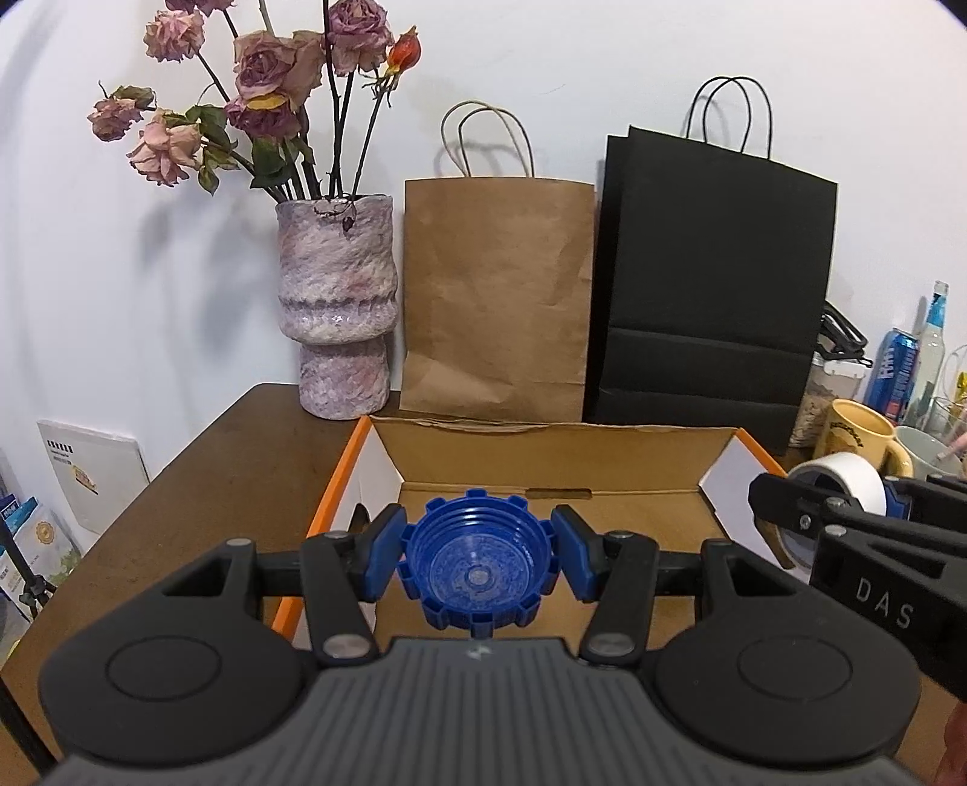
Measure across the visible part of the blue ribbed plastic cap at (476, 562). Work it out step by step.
True span ≈ 4.7 cm
Edge pixels: (404, 550), (557, 577)
Span in the image = sqrt((557 - 404)^2 + (577 - 550)^2) = 155 px
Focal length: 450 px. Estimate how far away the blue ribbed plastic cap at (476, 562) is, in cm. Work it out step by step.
Distance = focal length * true span / span in the image = 450 * 4.7 / 155 = 13.6 cm
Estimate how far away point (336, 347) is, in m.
0.460
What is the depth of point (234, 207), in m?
0.505
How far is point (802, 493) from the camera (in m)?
0.133
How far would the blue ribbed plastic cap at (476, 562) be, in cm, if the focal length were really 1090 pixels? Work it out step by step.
Distance = focal length * true span / span in the image = 1090 * 4.7 / 155 = 33.1 cm
